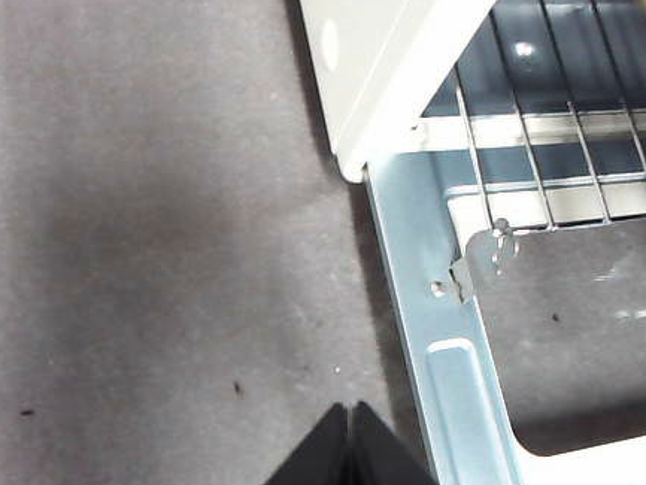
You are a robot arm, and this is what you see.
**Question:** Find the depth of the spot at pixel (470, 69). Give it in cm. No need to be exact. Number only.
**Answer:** 32

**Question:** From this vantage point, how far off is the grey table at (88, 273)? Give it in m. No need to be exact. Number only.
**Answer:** 0.27

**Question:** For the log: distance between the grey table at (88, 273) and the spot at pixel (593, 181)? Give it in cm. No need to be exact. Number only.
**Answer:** 22

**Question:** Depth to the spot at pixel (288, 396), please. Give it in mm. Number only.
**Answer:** 271

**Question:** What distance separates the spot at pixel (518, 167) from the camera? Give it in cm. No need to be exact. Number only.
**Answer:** 29

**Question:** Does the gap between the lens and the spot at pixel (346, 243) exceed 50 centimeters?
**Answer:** no

